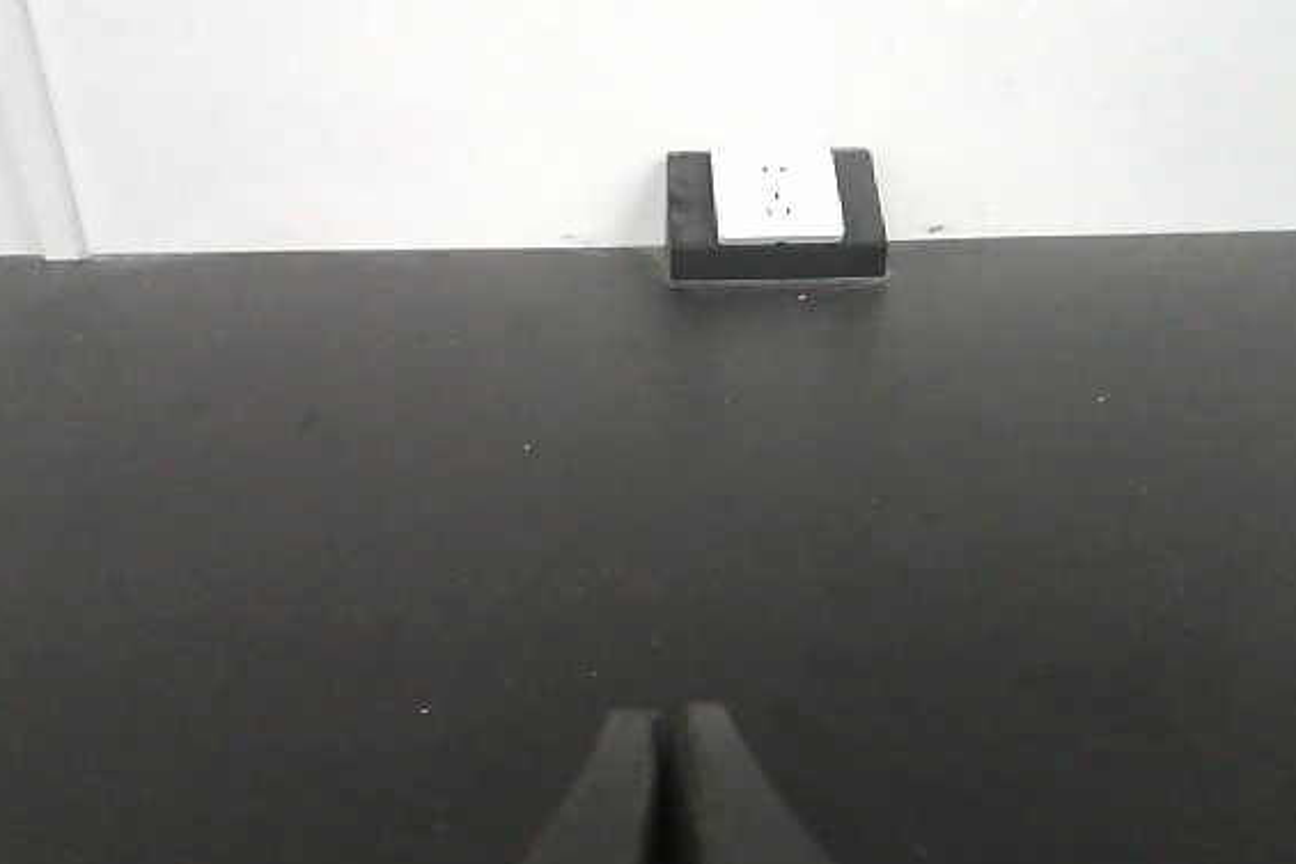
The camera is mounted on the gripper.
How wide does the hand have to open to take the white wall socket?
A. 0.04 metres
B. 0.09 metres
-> B. 0.09 metres
